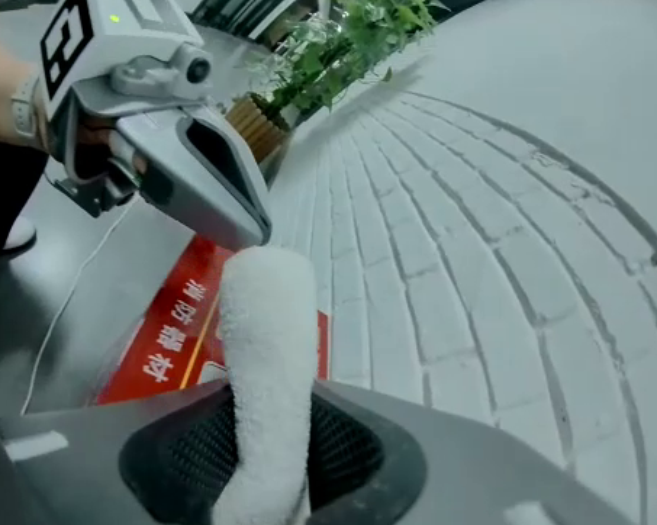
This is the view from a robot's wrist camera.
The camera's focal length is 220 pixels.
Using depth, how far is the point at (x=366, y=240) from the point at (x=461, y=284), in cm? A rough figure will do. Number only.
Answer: 21
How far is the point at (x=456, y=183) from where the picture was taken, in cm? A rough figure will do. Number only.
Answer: 37
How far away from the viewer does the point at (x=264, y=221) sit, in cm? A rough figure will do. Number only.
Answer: 13
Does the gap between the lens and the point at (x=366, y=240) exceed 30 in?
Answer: No
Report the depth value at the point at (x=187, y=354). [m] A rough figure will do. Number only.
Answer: 0.12
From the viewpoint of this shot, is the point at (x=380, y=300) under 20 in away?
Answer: Yes
